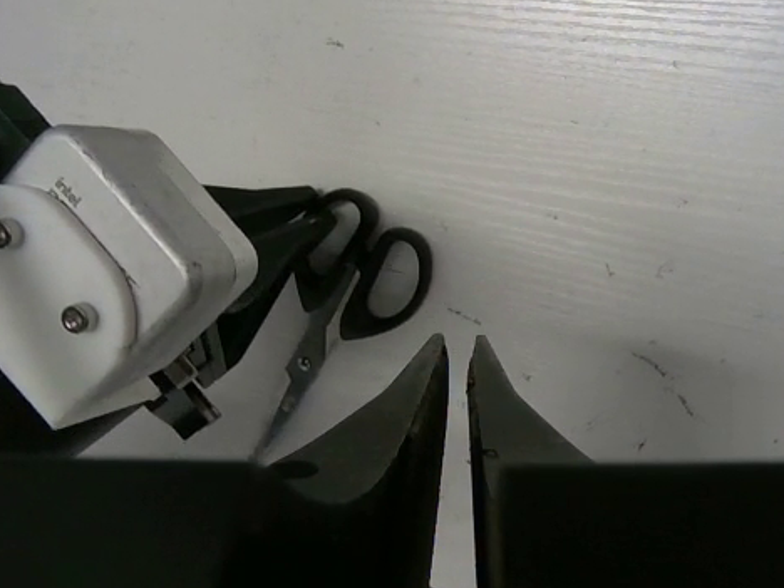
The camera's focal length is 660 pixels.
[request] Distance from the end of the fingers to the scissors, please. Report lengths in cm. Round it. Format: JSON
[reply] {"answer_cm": 16}
